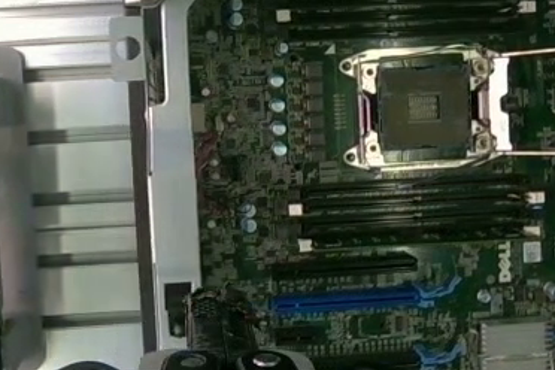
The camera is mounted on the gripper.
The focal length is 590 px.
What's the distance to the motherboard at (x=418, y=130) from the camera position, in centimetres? 36.1 centimetres
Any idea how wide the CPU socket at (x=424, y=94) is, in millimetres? 79 millimetres
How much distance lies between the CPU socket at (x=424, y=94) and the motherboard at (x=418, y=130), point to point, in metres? 0.022 metres
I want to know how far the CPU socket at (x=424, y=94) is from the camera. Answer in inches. 14.2 inches
